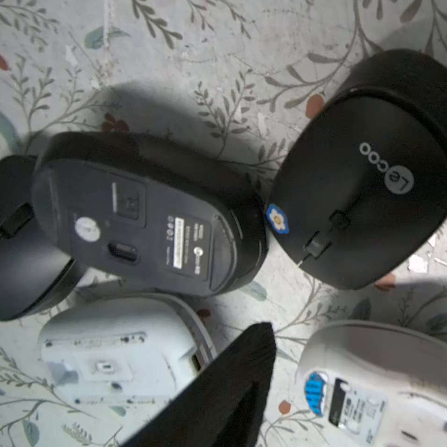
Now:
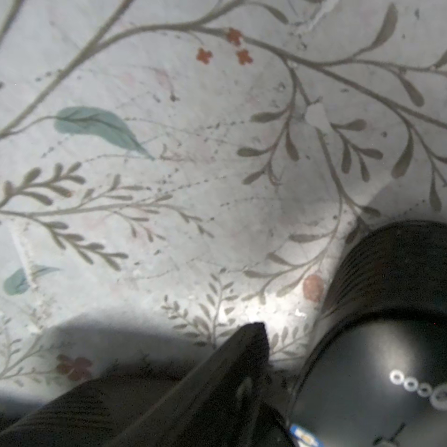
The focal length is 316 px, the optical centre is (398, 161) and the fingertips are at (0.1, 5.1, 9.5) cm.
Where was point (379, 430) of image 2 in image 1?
[338, 202]
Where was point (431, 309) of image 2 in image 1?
[408, 101]
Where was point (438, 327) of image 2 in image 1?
[409, 115]
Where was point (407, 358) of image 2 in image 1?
[377, 134]
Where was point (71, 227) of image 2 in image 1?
[148, 0]
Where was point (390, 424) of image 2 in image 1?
[347, 196]
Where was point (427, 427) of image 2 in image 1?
[374, 209]
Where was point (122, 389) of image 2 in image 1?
[150, 140]
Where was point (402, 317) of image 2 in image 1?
[382, 98]
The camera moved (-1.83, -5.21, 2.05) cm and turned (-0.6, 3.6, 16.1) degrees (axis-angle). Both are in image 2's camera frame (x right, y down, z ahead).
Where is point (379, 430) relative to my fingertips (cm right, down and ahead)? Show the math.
Match in image 1: (338, 202)
Lens distortion: small
With the camera's turn undone = (338, 202) rotated by (0.6, -3.6, -16.1) degrees = (331, 217)
Disparity in y = 217 - 430 = -213 px
Pixels from centre = 217 - 161 = 56 px
Depth = (focal length * move down - pixels from centre * move ahead) / disparity = (316 * (-5.21) - 56 * 2.05) / (-213) = (-1646.36 - 114.8) / (-213) = -1761.16 / (-213) = 8.3 cm
Right of the camera ≈ -0.5 cm
Down from the camera ≈ 6.6 cm
Offset = (right, down, depth) - fingertips = (-0.5, 6.6, 8.3) - (0.1, 5.1, 9.5) = (-0.6, 1.5, -1.2) cm
Between the fingers? yes
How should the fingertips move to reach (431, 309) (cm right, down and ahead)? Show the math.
Match in image 1: (408, 101)
Lens distortion: small
With the camera's turn undone = (408, 101) rotated by (0.6, -3.6, -16.1) degrees = (371, 100)
Disparity in y = 100 - 309 = -209 px
Pixels from centre = 100 - 161 = -61 px
Depth = (focal length * move down - pixels from centre * move ahead) / disparity = (316 * (-5.21) - (-61) * 2.05) / (-209) = (-1646.36 - (-125.05)) / (-209) = -1521.31 / (-209) = 7.3 cm
Right of the camera ≈ 0.8 cm
Down from the camera ≈ 3.2 cm
Offset = (right, down, depth) - fingertips = (0.8, 3.2, 7.3) - (0.1, 5.1, 9.5) = (0.7, -1.9, -2.2) cm
Between the fingers? no
